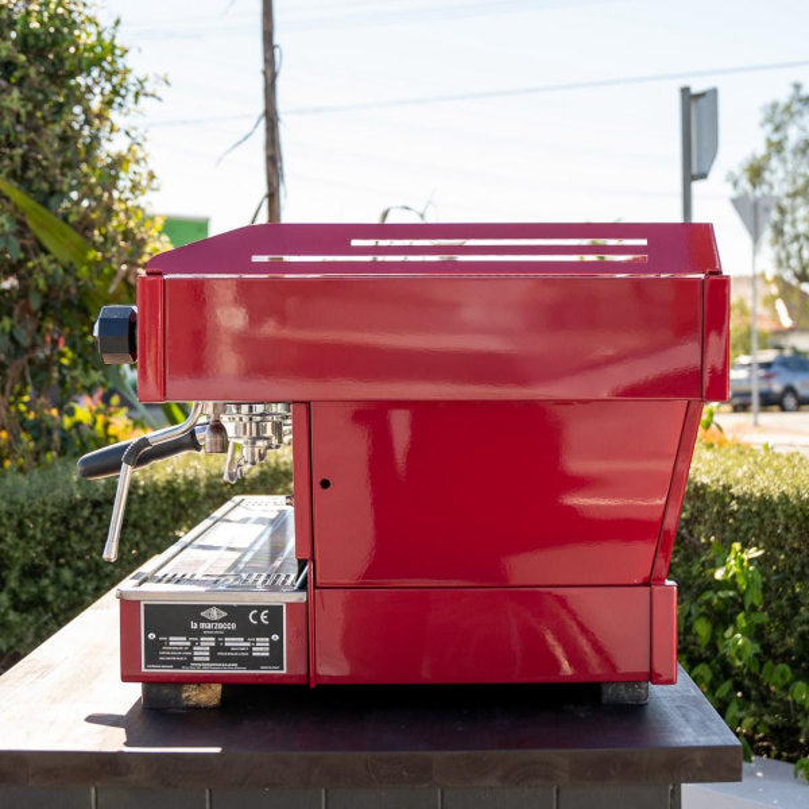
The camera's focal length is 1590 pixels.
Give the true size of the red top panel at (x=434, y=313) along its longest axis.
Answer:
Based on the photo, the length of the red top panel at (x=434, y=313) is estimated at 51 centimeters.
Distance between the metal foot at (x=181, y=695) and the steam wand at (x=128, y=473) please
Answer:
As the crow flies, the metal foot at (x=181, y=695) to the steam wand at (x=128, y=473) is 21 centimeters.
Roughly how long would you say the metal foot at (x=181, y=695) is?
Answer:
The span of the metal foot at (x=181, y=695) along its longest direction is 7 centimeters.
What is the true length of the metal name plate at (x=213, y=637), not its size in pixels?
Answer:
The longest side of the metal name plate at (x=213, y=637) is approximately 13 centimeters.
